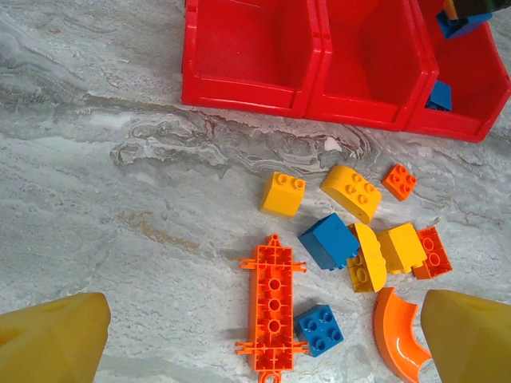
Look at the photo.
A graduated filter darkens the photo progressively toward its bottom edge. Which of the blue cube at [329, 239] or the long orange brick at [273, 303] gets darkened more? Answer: the long orange brick
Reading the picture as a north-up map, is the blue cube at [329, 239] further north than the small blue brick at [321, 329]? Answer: yes
